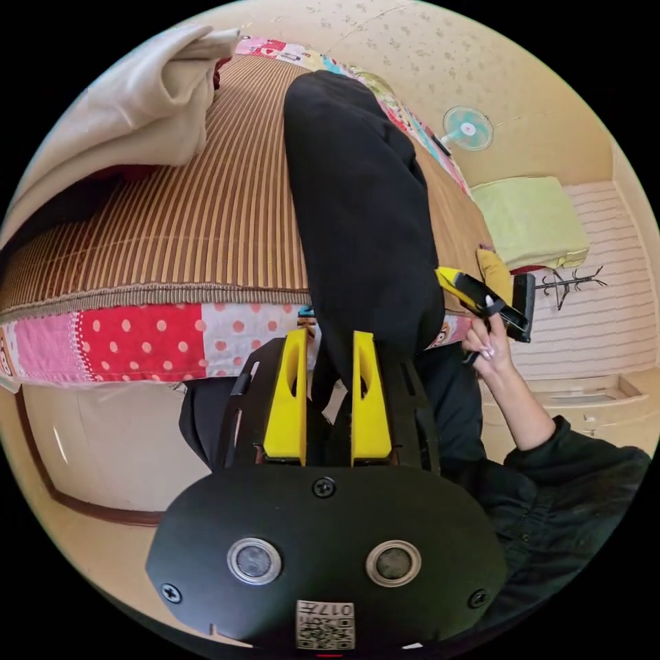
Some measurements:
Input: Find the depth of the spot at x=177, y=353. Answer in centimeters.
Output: about 12.6 centimeters
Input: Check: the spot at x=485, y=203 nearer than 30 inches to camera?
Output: no
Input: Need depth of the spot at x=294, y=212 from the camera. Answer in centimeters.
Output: about 18.2 centimeters
